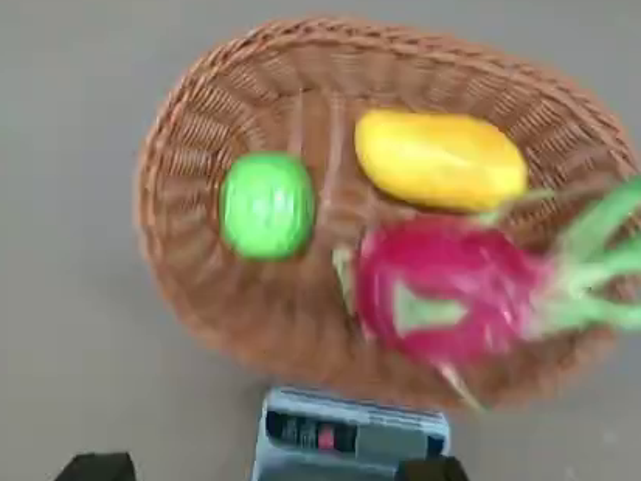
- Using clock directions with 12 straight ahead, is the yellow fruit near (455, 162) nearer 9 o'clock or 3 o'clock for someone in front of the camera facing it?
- 9 o'clock.
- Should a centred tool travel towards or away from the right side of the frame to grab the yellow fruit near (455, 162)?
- Towards.
